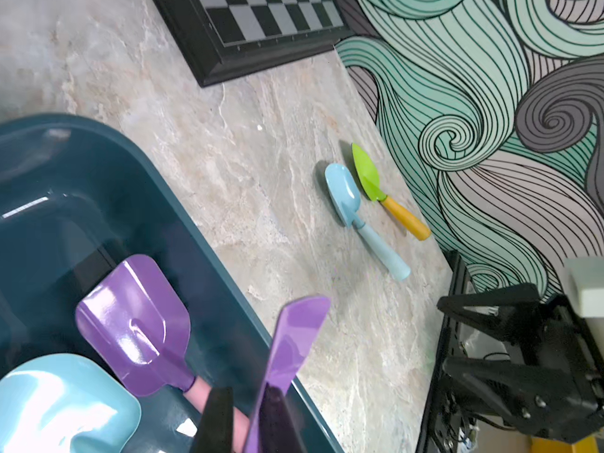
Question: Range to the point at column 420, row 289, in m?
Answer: 0.594 metres

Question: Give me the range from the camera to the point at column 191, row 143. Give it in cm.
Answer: 29.3 centimetres

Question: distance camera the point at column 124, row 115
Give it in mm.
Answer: 248 millimetres

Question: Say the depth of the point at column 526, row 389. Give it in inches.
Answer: 11.5 inches

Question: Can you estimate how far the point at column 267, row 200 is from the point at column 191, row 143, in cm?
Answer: 10.3 centimetres

